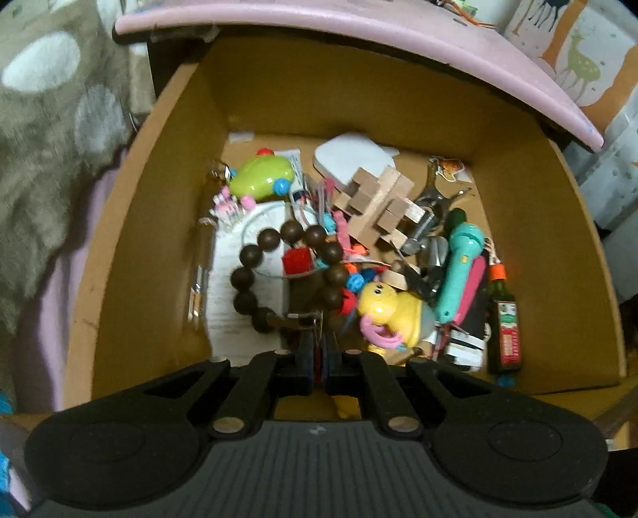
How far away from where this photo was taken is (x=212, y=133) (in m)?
0.259

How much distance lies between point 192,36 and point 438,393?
24.2 cm

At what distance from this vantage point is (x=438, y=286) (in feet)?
0.810

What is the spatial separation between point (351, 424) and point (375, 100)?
30.6 centimetres

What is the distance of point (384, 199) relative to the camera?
0.252 metres

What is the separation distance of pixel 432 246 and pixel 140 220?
9.80 inches

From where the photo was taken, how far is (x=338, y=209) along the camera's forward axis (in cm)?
27.4

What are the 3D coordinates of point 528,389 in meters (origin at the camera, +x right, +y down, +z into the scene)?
(0.219, 0.129, 0.232)

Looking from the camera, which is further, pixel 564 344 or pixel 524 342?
pixel 524 342

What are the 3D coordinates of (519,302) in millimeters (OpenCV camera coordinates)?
(217, 40, 265)

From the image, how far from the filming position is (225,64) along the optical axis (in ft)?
0.712

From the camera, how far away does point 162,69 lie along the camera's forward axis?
18.5 cm

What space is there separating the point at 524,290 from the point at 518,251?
44 millimetres

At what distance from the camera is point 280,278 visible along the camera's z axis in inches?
9.04

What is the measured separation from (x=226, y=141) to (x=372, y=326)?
261 mm

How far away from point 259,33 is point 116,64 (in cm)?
17.2

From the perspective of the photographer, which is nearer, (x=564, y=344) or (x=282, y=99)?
(x=564, y=344)

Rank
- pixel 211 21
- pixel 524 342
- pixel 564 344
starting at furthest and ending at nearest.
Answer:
1. pixel 524 342
2. pixel 564 344
3. pixel 211 21

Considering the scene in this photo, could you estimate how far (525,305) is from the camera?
25.7 cm

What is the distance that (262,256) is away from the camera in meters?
0.234

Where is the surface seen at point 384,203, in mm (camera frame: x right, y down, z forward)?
(59, -54, 253)

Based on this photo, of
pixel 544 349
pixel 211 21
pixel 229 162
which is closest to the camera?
pixel 211 21

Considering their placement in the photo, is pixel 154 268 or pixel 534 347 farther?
pixel 534 347
